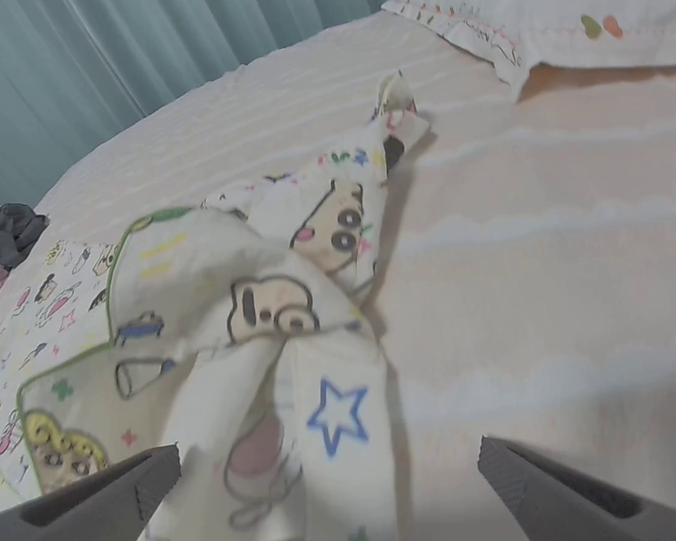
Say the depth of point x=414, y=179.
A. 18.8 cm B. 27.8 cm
A
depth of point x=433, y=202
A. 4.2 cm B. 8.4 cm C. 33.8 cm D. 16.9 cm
D
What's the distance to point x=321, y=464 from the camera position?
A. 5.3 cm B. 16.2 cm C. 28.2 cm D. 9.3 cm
D
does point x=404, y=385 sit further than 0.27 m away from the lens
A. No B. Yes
A
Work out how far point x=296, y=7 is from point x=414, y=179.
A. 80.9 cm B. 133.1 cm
B
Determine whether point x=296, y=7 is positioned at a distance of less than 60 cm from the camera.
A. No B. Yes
A
